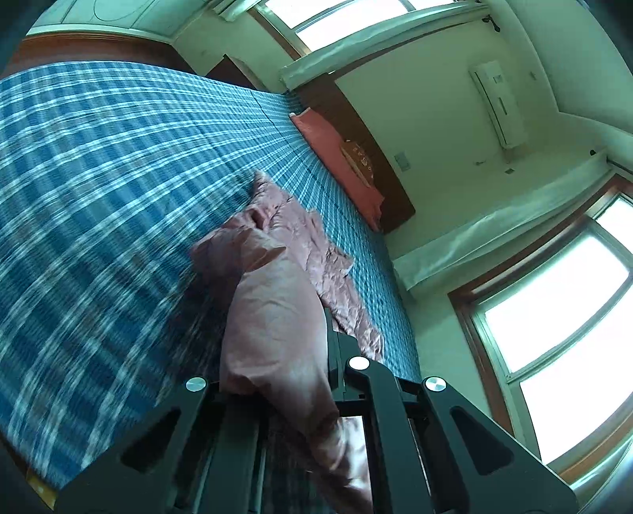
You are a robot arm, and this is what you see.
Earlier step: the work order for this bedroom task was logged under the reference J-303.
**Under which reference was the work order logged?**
The work order was logged under the reference J-303.

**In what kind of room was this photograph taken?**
A bedroom

**How much distance lies between the orange-red pillow at (336, 157) and the spot at pixel (228, 146), point to point? Reply in plain English.**
In the real scene, the orange-red pillow at (336, 157) and the spot at pixel (228, 146) are separated by 1.18 m, point to point.

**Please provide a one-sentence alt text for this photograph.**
A black gripper holds a shiny pink fabric item above a bed with a blue and white plaid cover in a bright room.

**Does the spot at pixel (228, 146) or the air conditioner at (498, 103) sit farther from the camera? Reply in plain English.**
Comparing how far the spot at pixel (228, 146) and the air conditioner at (498, 103) are from the camera, the farther is the air conditioner at (498, 103).

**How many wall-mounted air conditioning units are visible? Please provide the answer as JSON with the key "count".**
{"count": 1}

**How far away from the viewer does the spot at pixel (342, 72) sit? Reply in plain English.**
The camera is separated from the spot at pixel (342, 72) by 1.56 m.

